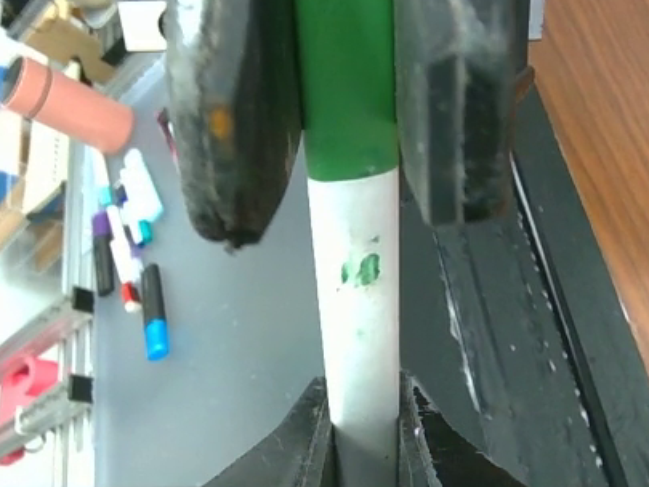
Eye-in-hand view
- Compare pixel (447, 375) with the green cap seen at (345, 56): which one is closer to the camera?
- The green cap seen at (345, 56) sits closer.
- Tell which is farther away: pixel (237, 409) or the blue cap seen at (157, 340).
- That's the blue cap seen at (157, 340).
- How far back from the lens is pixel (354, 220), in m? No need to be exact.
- It's 0.09 metres away.
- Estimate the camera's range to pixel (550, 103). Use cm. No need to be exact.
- Looks like 41 centimetres.
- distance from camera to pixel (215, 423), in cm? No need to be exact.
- Around 53 centimetres.
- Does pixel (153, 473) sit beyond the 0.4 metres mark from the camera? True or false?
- true
